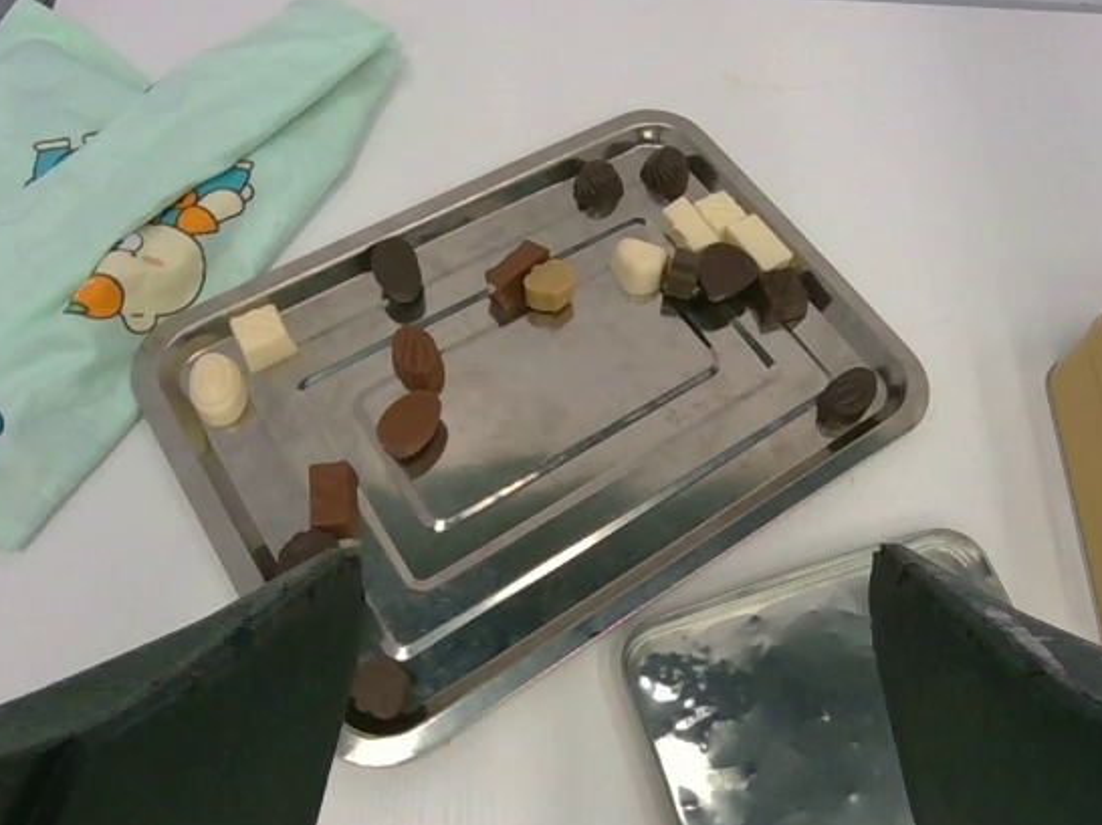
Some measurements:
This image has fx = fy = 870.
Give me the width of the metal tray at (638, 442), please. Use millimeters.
around 345 mm
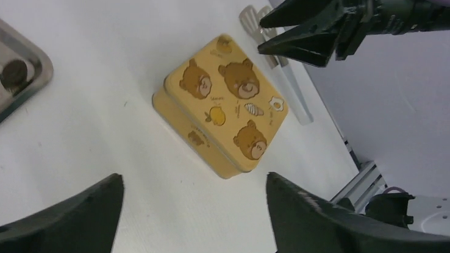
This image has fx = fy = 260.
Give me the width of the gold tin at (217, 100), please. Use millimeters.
around 180 mm
